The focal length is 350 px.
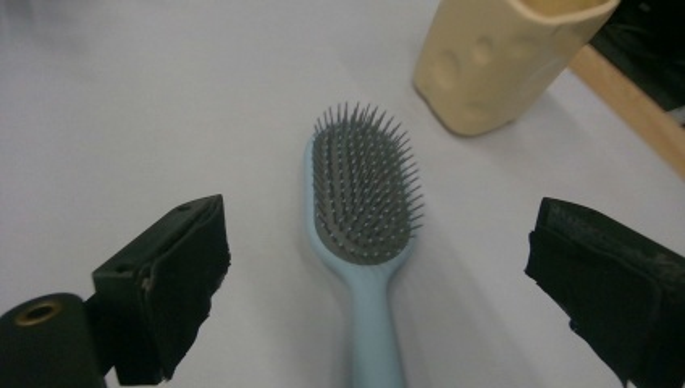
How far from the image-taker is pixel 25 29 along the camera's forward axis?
0.909 feet

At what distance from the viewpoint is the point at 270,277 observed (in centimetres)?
21.2

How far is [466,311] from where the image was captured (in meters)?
0.220

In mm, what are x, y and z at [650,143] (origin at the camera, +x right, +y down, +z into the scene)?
(315, -51, 356)

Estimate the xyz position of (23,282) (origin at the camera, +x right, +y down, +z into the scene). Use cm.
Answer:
(-17.5, 4.9, 19.1)

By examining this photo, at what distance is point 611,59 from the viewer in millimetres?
1506

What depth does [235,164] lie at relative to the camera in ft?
0.809

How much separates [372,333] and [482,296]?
0.084 meters

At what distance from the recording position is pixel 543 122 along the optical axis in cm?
31.6

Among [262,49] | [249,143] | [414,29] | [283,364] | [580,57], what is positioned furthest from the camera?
[580,57]

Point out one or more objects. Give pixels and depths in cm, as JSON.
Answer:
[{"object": "handle", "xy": [374, 324], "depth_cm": 19.0}, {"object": "cup", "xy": [504, 57], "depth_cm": 21.8}]

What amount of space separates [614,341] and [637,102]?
438mm

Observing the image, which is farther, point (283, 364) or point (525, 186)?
point (525, 186)

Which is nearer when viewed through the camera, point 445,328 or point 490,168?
point 445,328

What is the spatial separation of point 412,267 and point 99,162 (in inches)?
8.61

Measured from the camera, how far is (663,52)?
1489mm

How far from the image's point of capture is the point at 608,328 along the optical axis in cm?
6.8

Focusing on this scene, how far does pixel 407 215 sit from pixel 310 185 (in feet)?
0.213
